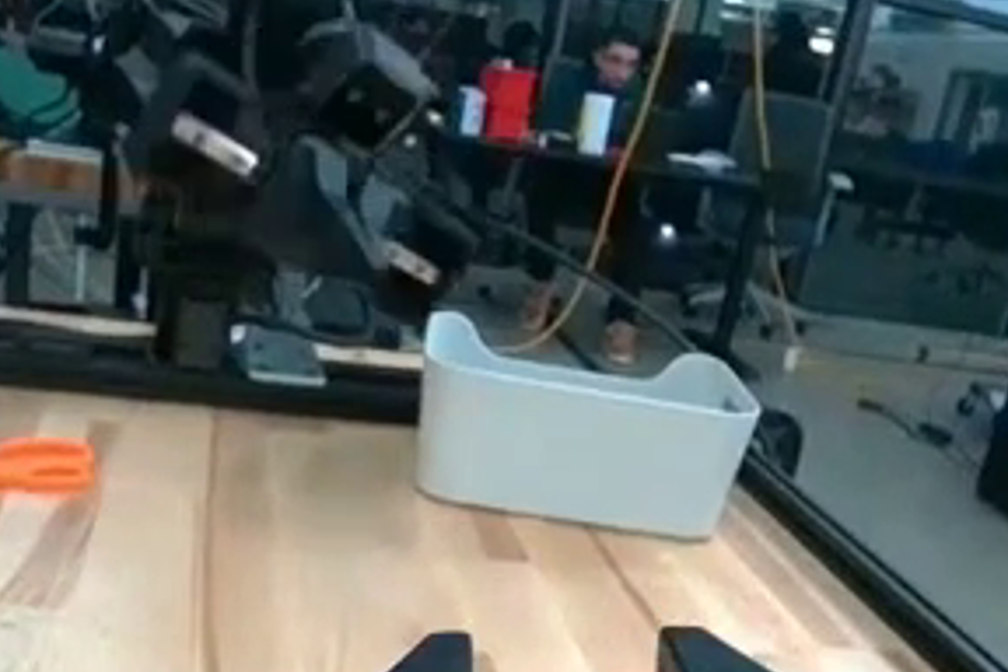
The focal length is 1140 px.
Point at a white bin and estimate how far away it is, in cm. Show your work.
Location: (561, 442)
Edges: (422, 402), (743, 456)
Span in pixels = √((743 − 422)² + (456 − 402)²) = 326 px
Real span ≈ 18.3 cm
Distance from the camera = focal length × real span ÷ span in pixels = 1140 × 18.3 ÷ 326 = 64.0 cm
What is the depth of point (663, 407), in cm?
62.7
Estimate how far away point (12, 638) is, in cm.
44.4
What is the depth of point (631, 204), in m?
4.690
